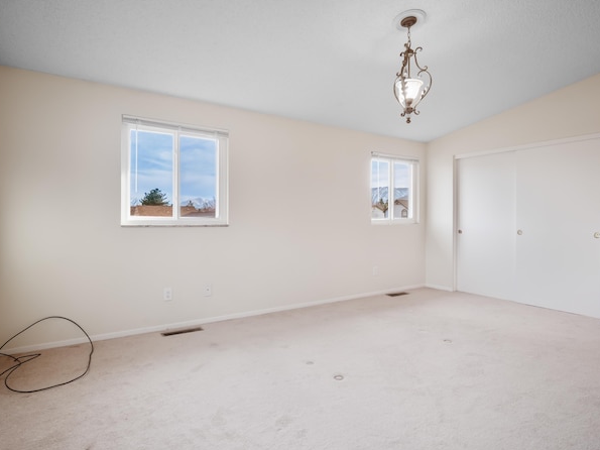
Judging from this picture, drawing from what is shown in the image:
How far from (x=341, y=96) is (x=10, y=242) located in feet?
10.9

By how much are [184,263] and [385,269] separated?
2895mm

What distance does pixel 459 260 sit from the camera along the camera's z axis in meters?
5.09

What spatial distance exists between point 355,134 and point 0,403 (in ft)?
14.2

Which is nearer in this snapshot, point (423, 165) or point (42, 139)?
point (42, 139)

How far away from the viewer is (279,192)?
4.09 metres

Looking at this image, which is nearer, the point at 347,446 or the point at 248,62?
the point at 347,446

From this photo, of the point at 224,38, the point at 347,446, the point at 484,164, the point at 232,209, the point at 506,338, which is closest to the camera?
the point at 347,446

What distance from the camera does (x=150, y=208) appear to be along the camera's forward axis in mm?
3430

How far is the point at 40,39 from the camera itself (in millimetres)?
2512

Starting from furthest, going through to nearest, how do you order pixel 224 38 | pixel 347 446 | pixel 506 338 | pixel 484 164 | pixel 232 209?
1. pixel 484 164
2. pixel 232 209
3. pixel 506 338
4. pixel 224 38
5. pixel 347 446

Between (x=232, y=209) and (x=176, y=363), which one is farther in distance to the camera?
(x=232, y=209)

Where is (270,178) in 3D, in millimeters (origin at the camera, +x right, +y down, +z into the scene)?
(-340, -549, 4020)

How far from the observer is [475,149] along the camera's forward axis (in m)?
4.81

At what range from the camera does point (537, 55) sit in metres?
3.19

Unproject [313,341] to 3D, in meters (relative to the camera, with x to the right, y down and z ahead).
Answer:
(0.12, 1.06, 3.10)

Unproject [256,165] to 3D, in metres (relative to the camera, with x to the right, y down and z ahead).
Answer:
(-0.49, -0.67, 3.92)

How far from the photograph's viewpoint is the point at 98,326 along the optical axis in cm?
312

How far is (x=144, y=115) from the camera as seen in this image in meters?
3.32

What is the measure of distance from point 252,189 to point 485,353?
109 inches

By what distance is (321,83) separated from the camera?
342cm

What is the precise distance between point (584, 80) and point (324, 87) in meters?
2.93

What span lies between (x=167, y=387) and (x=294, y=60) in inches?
107
